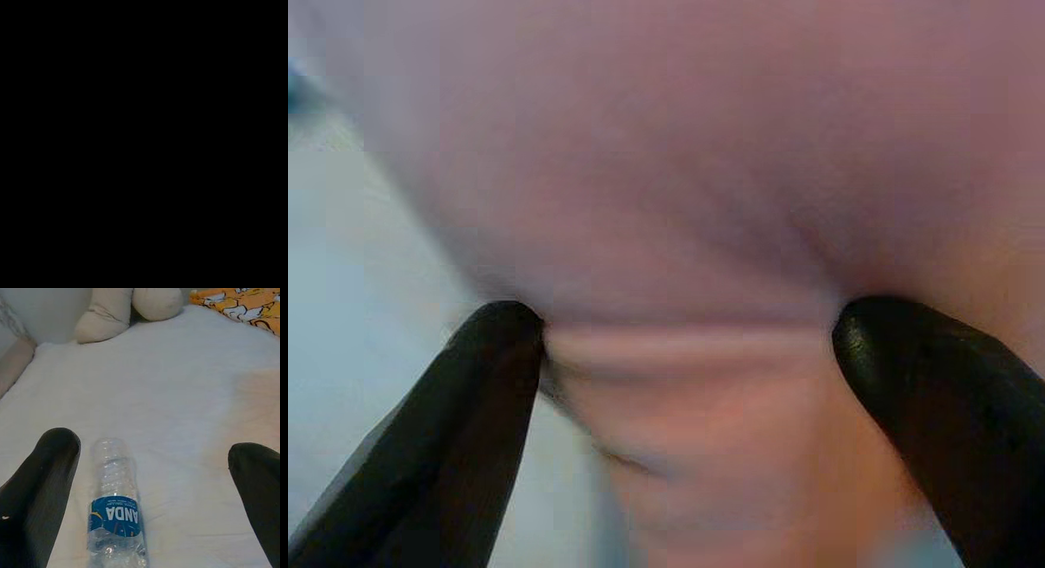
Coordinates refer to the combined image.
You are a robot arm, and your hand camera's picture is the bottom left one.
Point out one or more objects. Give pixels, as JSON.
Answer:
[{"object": "water bottle", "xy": [115, 507]}]

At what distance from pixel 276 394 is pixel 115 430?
0.299 m

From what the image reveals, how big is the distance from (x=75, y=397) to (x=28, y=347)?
613mm

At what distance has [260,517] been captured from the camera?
3.32 inches

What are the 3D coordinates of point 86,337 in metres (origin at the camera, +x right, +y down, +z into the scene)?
(-0.218, -0.368, 0.965)

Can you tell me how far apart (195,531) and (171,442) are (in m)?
0.157

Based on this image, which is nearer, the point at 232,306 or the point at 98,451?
the point at 98,451

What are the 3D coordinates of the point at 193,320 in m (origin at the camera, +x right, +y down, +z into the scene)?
(0.198, -0.395, 0.882)

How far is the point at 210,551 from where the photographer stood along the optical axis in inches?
9.91

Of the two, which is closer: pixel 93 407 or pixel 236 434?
pixel 236 434

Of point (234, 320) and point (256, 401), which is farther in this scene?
point (234, 320)

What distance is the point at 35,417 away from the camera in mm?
585

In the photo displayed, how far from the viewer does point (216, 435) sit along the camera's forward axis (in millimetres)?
386

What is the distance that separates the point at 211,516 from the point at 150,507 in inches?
2.96

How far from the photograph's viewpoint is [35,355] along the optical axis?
104.7cm

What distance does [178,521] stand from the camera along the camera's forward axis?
0.286 m

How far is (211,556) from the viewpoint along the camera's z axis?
0.248 m

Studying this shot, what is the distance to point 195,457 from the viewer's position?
0.359 metres
